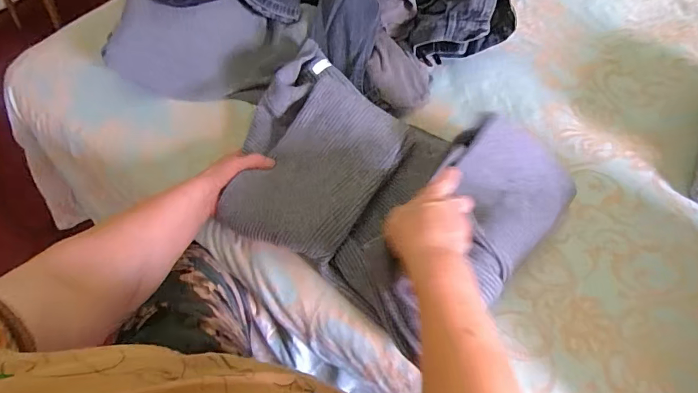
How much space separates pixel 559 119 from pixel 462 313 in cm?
53.1

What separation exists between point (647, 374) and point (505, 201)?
10.40 inches

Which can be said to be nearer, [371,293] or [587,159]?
[371,293]

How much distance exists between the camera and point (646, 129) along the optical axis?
733 mm

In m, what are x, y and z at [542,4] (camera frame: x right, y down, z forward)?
(0.414, -0.410, 0.929)

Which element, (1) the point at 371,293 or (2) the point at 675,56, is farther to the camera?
(2) the point at 675,56

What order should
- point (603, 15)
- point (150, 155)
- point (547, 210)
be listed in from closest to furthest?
1. point (547, 210)
2. point (150, 155)
3. point (603, 15)

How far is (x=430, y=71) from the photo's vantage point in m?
0.816

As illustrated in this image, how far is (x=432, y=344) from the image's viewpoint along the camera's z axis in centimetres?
35.0

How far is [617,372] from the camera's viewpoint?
0.524 m

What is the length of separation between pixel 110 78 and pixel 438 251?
2.322 ft

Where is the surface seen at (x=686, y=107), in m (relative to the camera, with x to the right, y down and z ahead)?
(0.585, -0.155, 0.752)

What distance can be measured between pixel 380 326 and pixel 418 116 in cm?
36.3

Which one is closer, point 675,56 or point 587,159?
point 587,159

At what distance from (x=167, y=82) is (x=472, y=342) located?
0.675 metres

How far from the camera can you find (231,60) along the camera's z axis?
758 mm

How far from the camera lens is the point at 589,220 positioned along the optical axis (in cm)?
63.8

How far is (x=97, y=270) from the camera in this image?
437mm

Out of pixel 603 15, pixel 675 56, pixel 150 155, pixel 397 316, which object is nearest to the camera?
pixel 397 316

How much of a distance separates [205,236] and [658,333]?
643 millimetres

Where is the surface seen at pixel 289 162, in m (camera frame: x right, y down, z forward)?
(-0.085, -0.049, 0.625)

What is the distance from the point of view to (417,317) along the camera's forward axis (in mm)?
479

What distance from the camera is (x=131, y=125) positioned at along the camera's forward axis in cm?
75.6
